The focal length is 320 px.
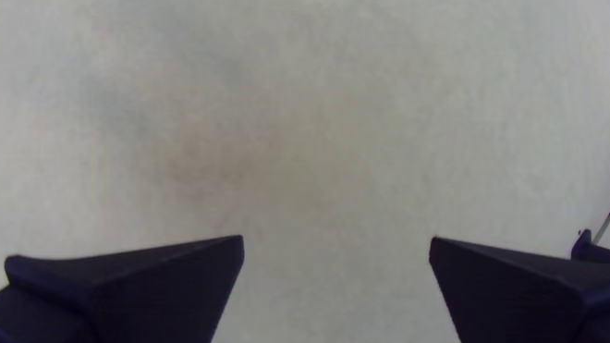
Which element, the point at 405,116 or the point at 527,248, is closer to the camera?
the point at 405,116

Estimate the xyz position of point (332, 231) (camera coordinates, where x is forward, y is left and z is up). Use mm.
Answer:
(178, -15, -34)

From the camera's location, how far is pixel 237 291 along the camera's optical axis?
0.167 meters

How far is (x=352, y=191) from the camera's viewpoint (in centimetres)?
17.8

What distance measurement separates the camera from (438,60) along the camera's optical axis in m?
0.185

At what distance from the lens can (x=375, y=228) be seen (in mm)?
185

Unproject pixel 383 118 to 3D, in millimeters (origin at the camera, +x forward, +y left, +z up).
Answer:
(178, -45, 30)

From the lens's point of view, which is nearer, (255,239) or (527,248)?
(255,239)

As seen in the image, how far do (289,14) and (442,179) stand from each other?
0.453 ft

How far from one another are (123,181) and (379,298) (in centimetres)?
16.7

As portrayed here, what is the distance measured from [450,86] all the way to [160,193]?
18.6 centimetres

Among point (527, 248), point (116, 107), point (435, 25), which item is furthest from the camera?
point (527, 248)

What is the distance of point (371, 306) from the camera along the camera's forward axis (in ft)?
0.624

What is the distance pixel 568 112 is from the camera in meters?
0.231

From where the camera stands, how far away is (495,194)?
20.9 cm

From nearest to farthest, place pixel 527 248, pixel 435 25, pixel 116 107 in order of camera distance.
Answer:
pixel 116 107
pixel 435 25
pixel 527 248

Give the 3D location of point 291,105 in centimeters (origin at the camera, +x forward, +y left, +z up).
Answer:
(16.5, 0.7, 3.4)

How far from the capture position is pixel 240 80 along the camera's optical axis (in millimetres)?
157

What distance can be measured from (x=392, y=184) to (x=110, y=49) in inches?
6.98

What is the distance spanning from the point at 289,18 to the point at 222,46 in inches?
1.56

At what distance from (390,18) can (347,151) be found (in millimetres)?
86

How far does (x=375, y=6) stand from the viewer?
0.170m

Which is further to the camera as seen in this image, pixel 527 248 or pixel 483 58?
pixel 527 248
